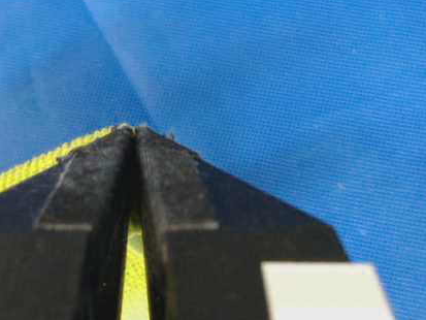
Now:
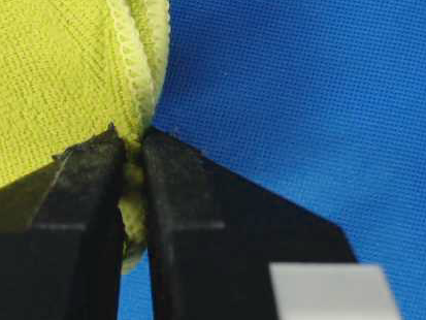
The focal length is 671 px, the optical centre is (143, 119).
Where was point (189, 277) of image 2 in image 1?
on the gripper
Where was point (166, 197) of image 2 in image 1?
on the gripper
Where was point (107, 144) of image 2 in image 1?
on the gripper
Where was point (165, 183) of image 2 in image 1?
on the gripper
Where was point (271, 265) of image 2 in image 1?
on the gripper
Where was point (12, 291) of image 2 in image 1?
on the gripper
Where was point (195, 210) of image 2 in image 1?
on the gripper
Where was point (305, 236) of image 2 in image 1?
on the gripper
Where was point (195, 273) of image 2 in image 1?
on the gripper
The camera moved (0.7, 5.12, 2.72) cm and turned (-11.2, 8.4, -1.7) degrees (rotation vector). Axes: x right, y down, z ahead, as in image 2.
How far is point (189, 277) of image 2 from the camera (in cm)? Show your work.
Same point in image 1: it moves with the camera, so can't triangulate
Depth by eye ~ 7.8 cm
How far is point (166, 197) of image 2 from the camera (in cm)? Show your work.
Same point in image 1: it moves with the camera, so can't triangulate
Depth by eye ~ 10.2 cm
